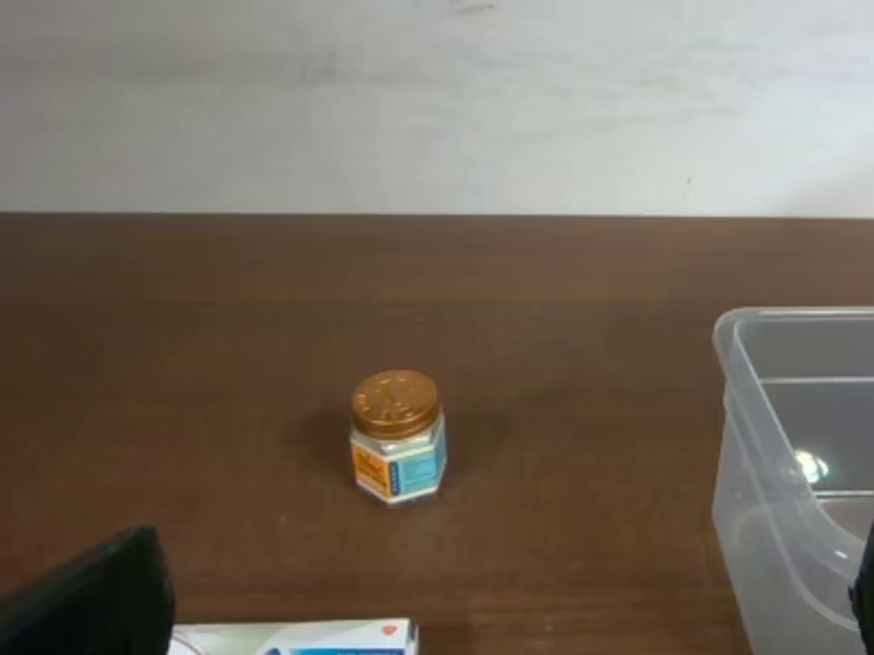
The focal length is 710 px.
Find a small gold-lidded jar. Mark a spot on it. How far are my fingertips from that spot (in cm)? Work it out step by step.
Where the fingertips would meet: at (515, 560), depth ≈ 9.5 cm
Small gold-lidded jar: at (399, 419), depth ≈ 31.9 cm
Ahead = object depth - fingertip depth = 31.9 - 9.5 = 22.4 cm
Right of the fingertips ≈ -5.4 cm
Down from the fingertips ≈ 1.6 cm
Total distance = sqrt(ahead^2 + right^2 + down^2) = sqrt(22.4^2 + (-5.4)^2 + 1.6^2) = 23.1 cm
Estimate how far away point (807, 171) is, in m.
0.623
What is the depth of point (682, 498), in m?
0.343
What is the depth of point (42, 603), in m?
0.072
